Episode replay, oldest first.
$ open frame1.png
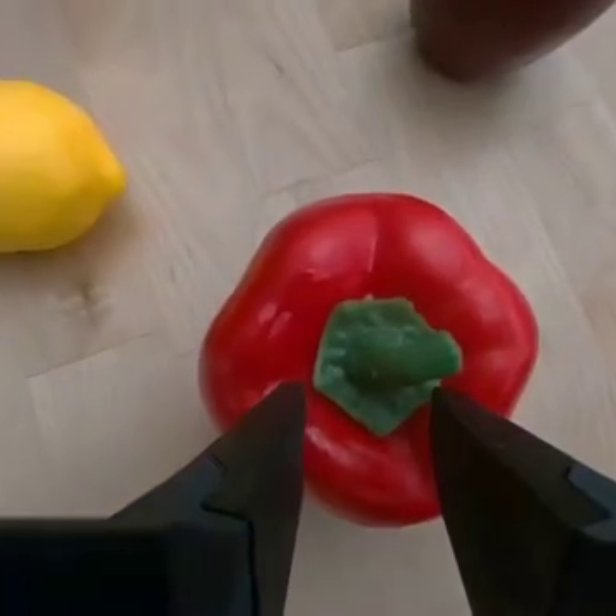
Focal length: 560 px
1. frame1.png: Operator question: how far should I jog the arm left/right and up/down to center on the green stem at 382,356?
Right 2 millimeters / up 8 millimeters
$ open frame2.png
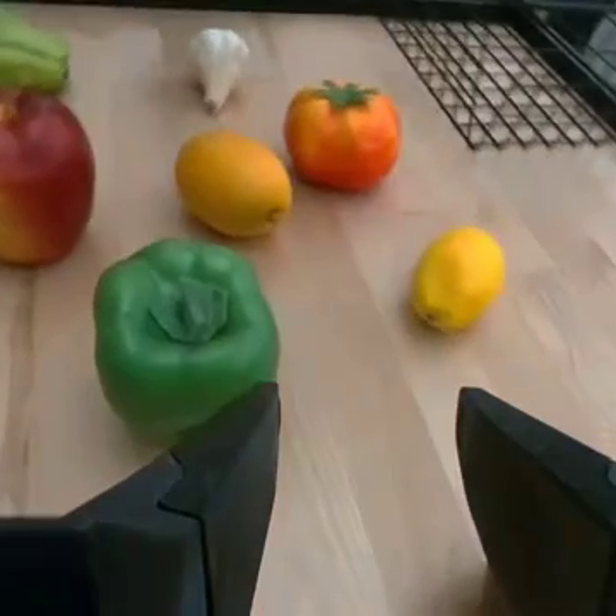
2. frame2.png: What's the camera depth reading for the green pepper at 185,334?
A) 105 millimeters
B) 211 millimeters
B
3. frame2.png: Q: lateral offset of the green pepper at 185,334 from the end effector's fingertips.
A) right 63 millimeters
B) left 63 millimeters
B
